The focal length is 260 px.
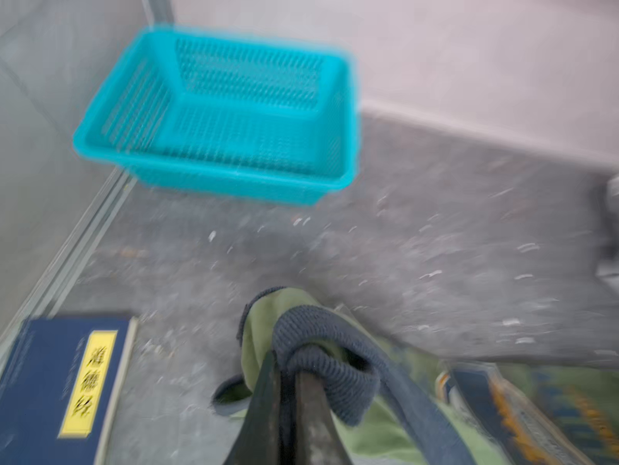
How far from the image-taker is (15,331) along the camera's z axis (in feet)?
0.992

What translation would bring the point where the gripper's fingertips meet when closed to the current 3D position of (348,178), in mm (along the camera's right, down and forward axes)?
(55, -110, 225)

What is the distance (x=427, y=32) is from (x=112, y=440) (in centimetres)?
68.2

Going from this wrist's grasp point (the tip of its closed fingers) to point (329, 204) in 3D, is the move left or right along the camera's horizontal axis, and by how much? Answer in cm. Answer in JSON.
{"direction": "right", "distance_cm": 3.9}

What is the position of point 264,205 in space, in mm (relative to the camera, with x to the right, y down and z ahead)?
(-73, -41, 407)

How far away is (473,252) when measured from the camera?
425 mm

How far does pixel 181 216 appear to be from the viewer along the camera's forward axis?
37.9 cm

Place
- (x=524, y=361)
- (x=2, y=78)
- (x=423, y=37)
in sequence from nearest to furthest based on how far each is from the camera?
(x=2, y=78) < (x=524, y=361) < (x=423, y=37)

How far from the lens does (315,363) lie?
8.1 cm

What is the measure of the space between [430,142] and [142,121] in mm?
518

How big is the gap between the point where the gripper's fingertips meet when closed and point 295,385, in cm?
1.9

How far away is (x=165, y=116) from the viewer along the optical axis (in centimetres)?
44.8

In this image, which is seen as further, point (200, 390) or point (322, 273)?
point (322, 273)

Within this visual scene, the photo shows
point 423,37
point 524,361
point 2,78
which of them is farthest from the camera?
point 423,37

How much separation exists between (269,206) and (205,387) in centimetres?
24.1

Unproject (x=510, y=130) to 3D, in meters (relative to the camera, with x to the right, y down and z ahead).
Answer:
(0.404, -0.194, 0.555)

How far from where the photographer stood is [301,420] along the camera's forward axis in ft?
0.221

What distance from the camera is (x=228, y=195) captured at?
0.405 meters

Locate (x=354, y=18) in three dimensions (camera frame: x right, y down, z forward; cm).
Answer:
(7.7, -34.6, 44.5)

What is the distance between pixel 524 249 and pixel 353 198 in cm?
27.9

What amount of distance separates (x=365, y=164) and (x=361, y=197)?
6.9 cm

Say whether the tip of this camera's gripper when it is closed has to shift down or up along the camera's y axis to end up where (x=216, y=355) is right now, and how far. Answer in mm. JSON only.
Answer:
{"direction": "down", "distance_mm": 91}

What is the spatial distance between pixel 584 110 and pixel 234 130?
0.631m

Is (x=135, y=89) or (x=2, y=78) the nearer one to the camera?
(x=2, y=78)

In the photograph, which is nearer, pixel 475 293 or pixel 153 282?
pixel 153 282

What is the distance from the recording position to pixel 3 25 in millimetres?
249

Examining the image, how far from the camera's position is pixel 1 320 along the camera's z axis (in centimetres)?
30.9
